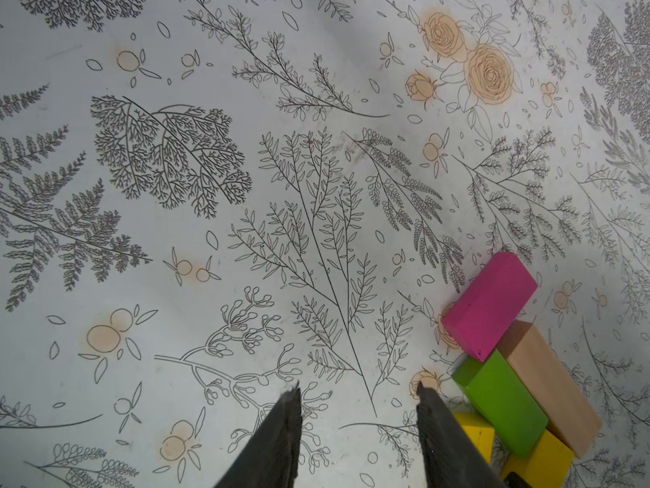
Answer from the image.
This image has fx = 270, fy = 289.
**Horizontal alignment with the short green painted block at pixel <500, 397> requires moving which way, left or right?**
Should be right.

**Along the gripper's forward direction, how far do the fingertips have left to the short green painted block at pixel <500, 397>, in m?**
Looks like 0.047 m.

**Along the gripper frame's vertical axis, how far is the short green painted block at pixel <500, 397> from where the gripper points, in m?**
Go 0.065 m down.

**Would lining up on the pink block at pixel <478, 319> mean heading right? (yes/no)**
Yes.

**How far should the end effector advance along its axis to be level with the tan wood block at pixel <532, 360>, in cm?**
Looks like 6.2 cm.

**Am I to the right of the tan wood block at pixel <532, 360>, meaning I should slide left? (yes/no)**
No.

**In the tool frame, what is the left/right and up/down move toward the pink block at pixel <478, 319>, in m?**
Move 0.075 m right and 0.024 m down.

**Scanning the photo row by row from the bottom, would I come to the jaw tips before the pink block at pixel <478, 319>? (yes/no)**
Yes.

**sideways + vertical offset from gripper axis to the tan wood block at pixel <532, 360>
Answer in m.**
You'd move 0.115 m right and 0.052 m down.

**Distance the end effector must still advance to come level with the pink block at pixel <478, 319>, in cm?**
6.5 cm more.

